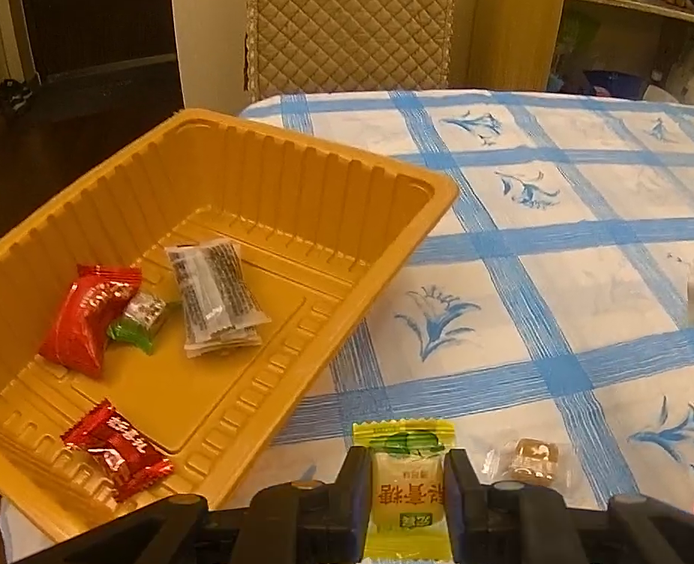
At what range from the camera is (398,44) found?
1105 millimetres

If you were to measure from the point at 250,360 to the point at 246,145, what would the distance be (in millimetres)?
153

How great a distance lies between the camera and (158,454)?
25.0 centimetres

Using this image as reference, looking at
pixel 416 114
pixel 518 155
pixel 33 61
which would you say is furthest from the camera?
pixel 33 61

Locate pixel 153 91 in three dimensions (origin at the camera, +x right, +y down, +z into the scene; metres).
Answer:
(-0.929, -0.903, 2.442)

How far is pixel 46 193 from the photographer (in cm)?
184.7

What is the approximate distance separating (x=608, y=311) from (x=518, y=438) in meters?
0.123

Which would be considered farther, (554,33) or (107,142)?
(107,142)

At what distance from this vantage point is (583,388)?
288 mm

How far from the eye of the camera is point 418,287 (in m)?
0.350

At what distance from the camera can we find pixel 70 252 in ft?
1.050

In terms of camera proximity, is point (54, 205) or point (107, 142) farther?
point (107, 142)

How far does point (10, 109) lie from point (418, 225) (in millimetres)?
2743

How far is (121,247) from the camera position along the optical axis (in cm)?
35.3

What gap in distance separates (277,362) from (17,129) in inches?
102.95

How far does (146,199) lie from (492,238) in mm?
243

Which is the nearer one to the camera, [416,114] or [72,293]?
[72,293]

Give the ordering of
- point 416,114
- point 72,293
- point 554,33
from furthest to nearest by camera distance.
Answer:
point 554,33, point 416,114, point 72,293

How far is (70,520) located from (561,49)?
147.1 centimetres

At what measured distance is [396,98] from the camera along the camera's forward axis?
0.561 meters

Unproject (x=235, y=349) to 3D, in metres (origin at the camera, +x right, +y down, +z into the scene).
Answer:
(-0.063, 0.037, 0.311)

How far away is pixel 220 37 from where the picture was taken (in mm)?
1249

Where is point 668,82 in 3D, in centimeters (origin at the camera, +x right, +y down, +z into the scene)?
(84.2, -55.7, 125.9)
